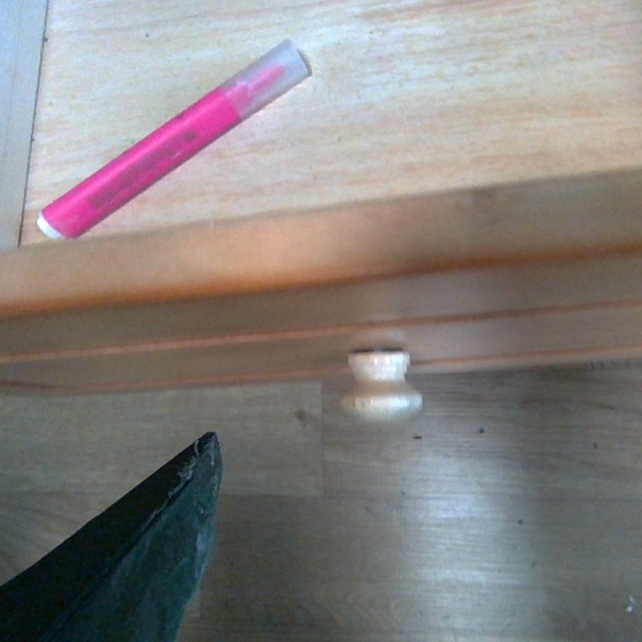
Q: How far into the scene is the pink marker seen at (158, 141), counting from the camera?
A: The depth is 22 cm.
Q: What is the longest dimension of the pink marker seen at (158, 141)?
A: Roughly 13 cm at its longest.
